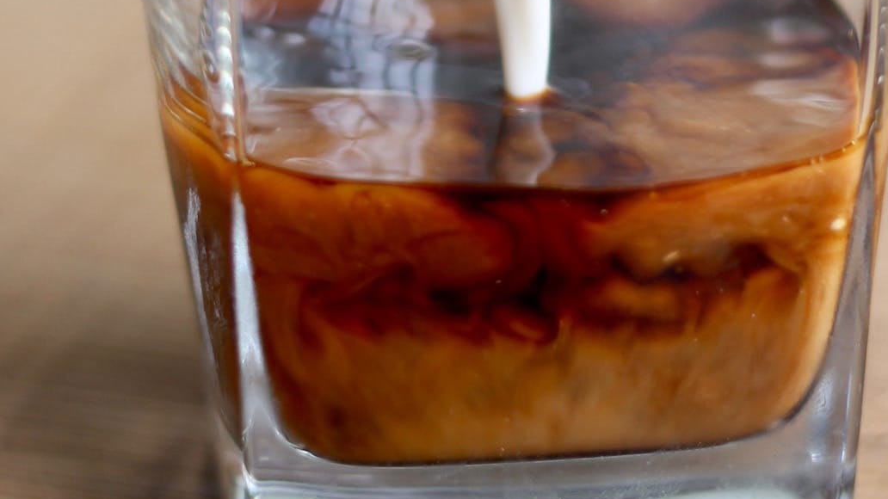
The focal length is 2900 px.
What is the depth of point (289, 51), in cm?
29.7
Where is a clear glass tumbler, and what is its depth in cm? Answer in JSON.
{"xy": [587, 214], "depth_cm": 28.1}
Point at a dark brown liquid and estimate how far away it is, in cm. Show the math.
Position in the image: (528, 206)
Edge pixels: (188, 231), (856, 187)
Size in pixels = √((856 − 188)² + (231 − 187)²) = 669 px
Physical size ≈ 6.7 cm
Depth = focal length × physical size / size in pixels = 2900 × 6.7 / 669 = 29.0 cm
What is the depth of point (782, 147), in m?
0.284
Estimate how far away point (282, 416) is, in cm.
29.6
